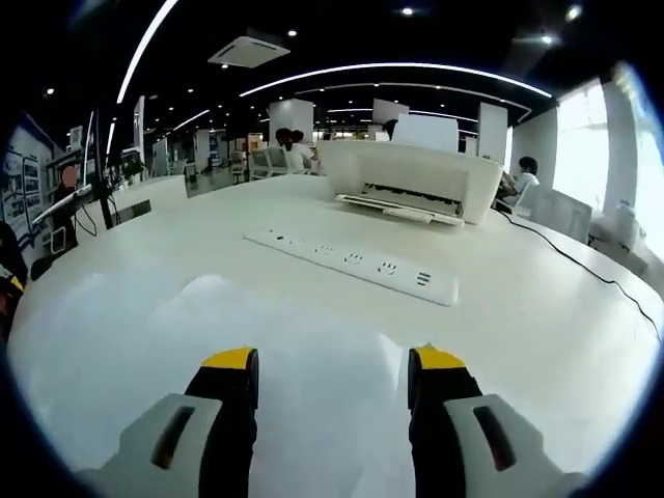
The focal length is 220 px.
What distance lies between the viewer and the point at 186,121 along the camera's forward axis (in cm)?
395.7

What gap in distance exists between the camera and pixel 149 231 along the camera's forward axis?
349mm

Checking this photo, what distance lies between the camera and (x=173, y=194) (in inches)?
59.51

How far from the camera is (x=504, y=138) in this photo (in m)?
3.287

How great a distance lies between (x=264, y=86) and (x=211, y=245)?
520.1 cm

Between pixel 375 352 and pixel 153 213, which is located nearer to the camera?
pixel 375 352

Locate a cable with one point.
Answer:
[582, 268]

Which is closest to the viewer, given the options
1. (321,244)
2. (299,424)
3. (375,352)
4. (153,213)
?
(299,424)

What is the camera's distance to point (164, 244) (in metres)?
0.295

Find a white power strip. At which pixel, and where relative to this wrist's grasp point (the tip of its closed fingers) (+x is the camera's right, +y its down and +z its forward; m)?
(348,265), offset (0.007, -0.041, 0.127)

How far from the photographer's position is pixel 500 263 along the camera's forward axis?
26.3 cm

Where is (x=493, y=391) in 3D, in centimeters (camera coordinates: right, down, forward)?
(11.3, 9.8, 9.8)

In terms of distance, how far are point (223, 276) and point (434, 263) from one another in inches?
10.13

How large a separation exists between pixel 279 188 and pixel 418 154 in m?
0.440

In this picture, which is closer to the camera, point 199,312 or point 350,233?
point 199,312

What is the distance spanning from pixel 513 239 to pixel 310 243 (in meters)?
0.430

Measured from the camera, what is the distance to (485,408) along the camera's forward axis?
0.046 meters

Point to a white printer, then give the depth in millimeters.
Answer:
[410,182], 485 millimeters

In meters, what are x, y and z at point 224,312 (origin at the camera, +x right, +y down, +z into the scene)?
(-0.096, 0.054, 0.172)

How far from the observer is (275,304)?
0.618ft
